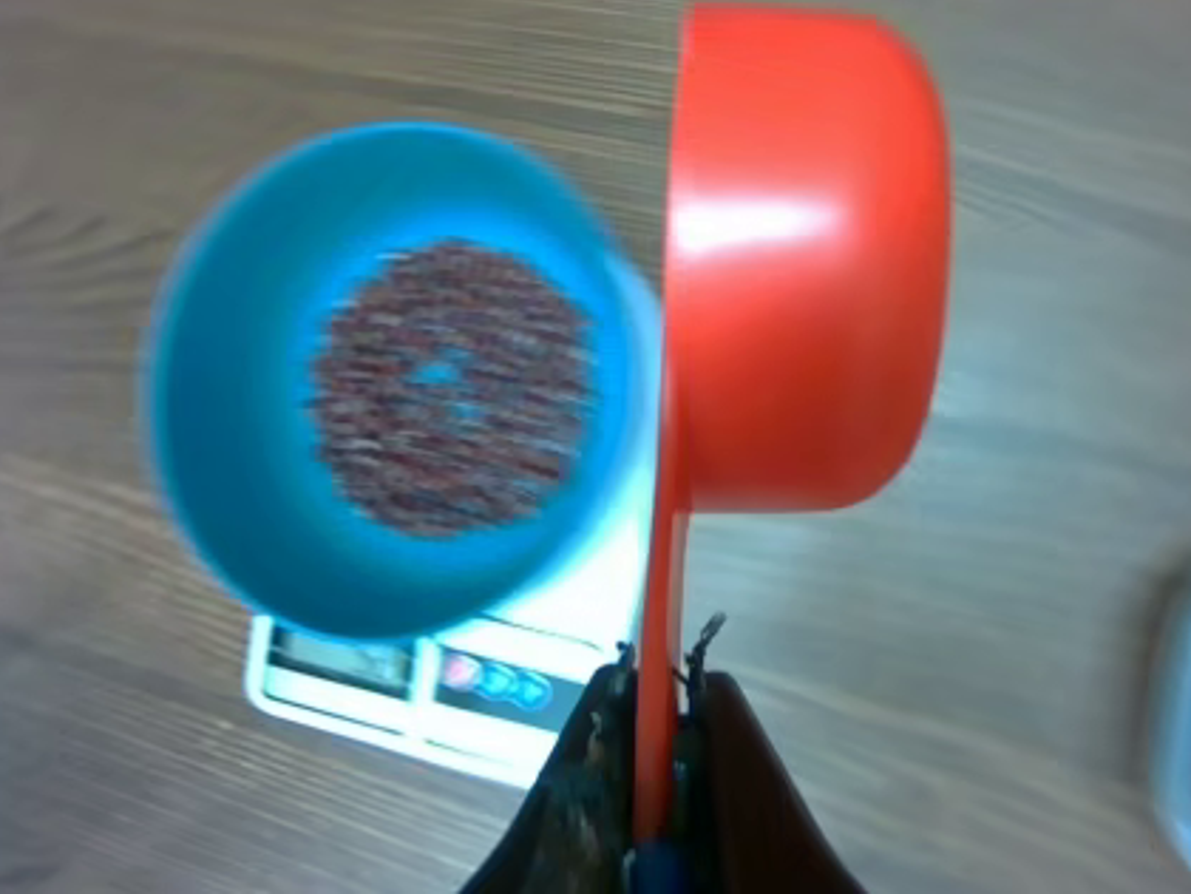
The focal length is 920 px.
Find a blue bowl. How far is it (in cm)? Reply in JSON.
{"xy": [375, 188], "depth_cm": 32.6}
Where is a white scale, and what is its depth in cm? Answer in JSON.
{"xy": [457, 696], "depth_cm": 36.0}
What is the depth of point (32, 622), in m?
0.41
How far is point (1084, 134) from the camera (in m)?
0.37
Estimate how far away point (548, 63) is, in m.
0.41
